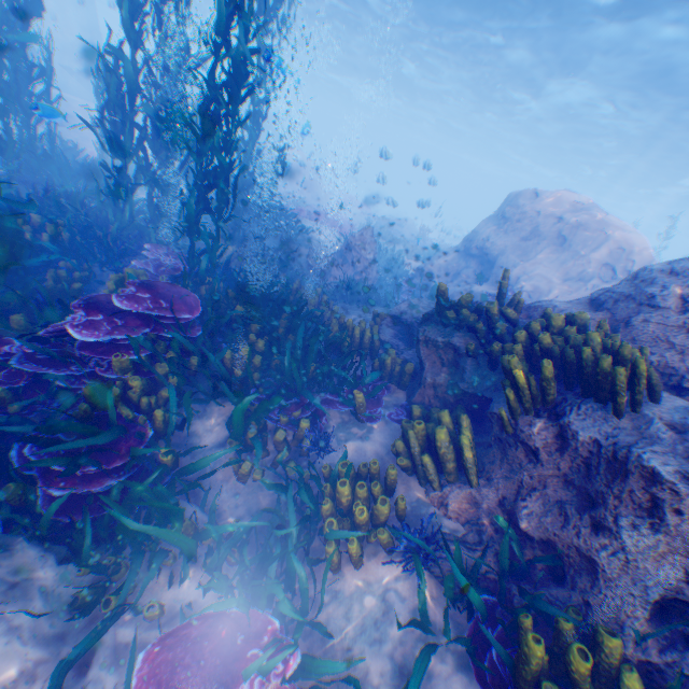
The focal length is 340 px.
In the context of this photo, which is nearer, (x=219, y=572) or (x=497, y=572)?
(x=219, y=572)

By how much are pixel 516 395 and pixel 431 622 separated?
2.48m

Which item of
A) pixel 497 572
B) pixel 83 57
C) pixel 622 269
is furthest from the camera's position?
pixel 83 57

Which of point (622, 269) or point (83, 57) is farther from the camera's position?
point (83, 57)

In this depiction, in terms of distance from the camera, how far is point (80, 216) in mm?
7965

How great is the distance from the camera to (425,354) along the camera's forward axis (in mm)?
5480

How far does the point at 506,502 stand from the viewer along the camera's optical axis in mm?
3771

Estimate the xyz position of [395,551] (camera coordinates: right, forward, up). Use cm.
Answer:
(54, 363, -218)

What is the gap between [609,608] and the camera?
282 centimetres

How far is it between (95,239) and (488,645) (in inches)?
389

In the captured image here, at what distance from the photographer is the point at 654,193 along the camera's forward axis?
39.8 meters

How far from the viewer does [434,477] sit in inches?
160

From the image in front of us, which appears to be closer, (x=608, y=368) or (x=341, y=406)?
(x=608, y=368)

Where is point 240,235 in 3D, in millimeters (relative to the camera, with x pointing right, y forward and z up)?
(-3289, 10906, 3459)

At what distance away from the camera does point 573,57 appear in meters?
18.5

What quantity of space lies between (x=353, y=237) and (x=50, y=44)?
403 inches

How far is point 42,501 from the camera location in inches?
133

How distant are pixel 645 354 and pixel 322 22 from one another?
110ft

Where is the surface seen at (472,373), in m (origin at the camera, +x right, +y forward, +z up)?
(1.82, 4.91, -0.41)

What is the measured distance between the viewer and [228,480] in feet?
14.5

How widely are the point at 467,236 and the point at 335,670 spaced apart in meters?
15.4

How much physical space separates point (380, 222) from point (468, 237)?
18531mm

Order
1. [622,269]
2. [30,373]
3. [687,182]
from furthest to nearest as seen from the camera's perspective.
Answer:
[687,182] → [622,269] → [30,373]
